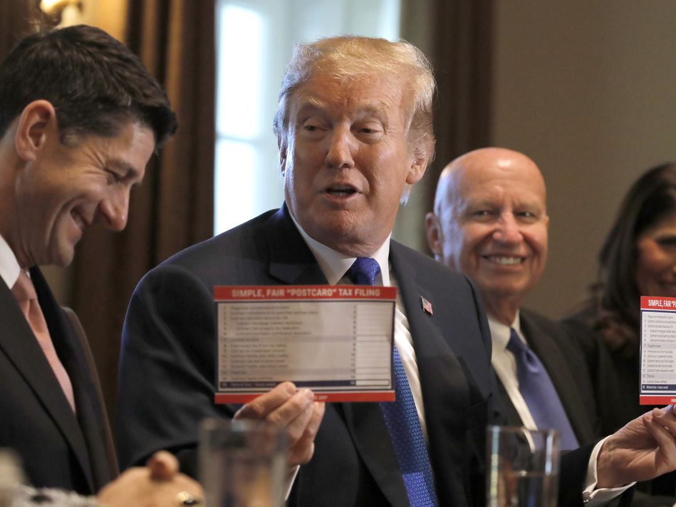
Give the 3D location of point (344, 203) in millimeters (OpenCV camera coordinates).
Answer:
(18, -127, 2398)

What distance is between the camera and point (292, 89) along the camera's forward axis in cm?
251

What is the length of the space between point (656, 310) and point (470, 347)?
1.96ft

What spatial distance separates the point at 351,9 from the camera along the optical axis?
5523 mm

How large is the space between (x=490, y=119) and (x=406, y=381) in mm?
3719

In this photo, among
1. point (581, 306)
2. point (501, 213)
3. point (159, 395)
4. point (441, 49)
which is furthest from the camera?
point (441, 49)

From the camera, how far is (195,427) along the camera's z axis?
1.98 metres

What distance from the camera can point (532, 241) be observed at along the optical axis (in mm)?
3485

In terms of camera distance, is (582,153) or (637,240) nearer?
(637,240)

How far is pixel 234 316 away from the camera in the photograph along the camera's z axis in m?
1.74

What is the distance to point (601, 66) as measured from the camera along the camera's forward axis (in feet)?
20.2

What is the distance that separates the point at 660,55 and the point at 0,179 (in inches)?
199

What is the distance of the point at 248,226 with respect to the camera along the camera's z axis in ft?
8.11

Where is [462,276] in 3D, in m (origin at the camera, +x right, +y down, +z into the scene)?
(0.38, 0.07, 2.86)

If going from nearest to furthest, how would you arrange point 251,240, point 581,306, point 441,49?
point 251,240
point 581,306
point 441,49

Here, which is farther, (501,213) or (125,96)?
(501,213)

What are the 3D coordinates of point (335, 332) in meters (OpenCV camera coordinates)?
(0.00, 0.15, 1.77)

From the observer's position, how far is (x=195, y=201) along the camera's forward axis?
177 inches

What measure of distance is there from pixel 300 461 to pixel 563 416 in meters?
1.69

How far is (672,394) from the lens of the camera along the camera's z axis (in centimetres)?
219

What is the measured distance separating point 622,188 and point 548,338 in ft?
9.39

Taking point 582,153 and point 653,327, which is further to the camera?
point 582,153

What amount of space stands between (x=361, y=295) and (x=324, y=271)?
64 centimetres
